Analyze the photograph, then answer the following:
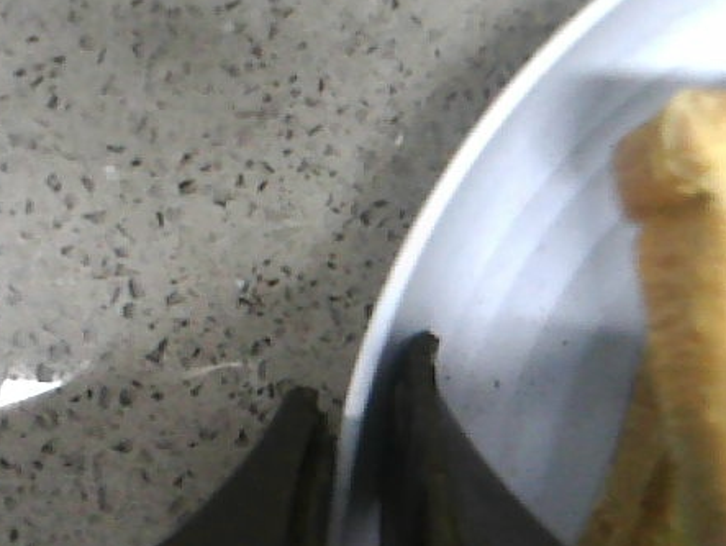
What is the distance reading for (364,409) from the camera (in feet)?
0.388

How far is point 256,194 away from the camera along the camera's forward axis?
0.435ft

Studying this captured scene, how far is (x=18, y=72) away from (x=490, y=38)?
0.076 m

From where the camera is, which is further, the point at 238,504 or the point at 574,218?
the point at 574,218

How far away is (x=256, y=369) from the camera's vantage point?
134 millimetres

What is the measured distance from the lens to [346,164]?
134 mm

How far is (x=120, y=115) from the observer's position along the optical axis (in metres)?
0.129

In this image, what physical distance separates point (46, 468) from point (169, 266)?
1.48 inches

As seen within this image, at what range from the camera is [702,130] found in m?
0.122

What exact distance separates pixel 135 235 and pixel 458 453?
0.210ft

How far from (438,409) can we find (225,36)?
6.8 cm

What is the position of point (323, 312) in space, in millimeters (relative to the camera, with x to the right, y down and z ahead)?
(-7, 7, 135)

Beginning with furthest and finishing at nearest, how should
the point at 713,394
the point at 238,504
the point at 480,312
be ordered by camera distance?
the point at 480,312 > the point at 713,394 > the point at 238,504

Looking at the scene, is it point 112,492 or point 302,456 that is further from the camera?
point 112,492

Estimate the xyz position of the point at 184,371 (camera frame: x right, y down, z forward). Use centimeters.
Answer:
(-2.9, 1.6, 13.2)

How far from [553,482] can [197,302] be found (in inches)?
2.80

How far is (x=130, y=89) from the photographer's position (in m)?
0.129

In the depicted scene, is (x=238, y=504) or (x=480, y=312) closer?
(x=238, y=504)

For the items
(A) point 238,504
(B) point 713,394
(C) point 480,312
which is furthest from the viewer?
(C) point 480,312

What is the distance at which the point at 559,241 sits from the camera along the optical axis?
0.457 ft

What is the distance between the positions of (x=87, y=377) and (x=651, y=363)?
3.69 inches

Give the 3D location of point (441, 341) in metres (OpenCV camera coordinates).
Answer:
(0.013, 0.012, 0.136)

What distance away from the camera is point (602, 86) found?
5.07 inches
